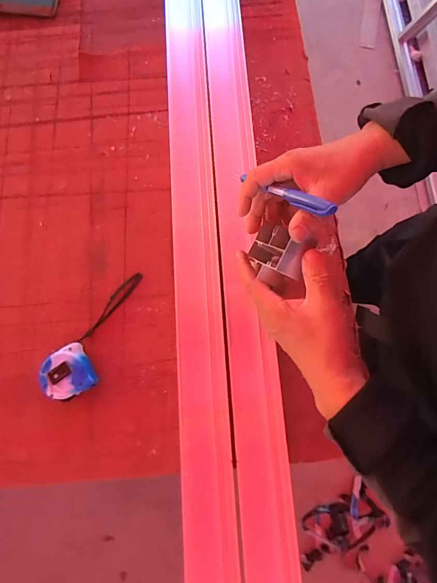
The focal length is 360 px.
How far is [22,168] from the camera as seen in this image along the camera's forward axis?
622mm

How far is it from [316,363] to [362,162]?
0.633 ft

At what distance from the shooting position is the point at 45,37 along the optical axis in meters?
0.650

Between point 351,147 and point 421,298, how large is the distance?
16.1 cm

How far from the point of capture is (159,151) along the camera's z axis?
2.005 ft

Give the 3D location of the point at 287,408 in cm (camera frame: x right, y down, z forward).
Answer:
(10.2, 16.4, 56.3)

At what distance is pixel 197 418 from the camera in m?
0.556

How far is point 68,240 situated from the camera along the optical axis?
1.972ft

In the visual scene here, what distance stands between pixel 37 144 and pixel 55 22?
0.892 ft

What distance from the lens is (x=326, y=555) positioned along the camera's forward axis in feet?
3.779

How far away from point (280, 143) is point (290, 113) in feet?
0.214

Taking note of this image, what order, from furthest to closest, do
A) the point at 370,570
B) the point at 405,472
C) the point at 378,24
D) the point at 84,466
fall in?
the point at 378,24 → the point at 370,570 → the point at 84,466 → the point at 405,472

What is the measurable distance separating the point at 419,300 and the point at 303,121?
1.319 feet

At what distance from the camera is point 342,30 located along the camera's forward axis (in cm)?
139.0

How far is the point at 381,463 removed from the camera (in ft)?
1.048

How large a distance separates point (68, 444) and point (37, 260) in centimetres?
28.5

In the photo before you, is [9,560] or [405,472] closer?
[405,472]

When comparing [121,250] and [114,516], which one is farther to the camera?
[114,516]

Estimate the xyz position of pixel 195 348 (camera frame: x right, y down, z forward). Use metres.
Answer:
(-0.034, 0.080, 0.576)

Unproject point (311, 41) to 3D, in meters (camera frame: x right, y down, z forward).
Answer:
(0.387, -1.045, 1.355)

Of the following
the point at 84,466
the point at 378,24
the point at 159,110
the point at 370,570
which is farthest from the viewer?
the point at 378,24

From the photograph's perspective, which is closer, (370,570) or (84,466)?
(84,466)

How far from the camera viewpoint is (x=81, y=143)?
62.0 centimetres
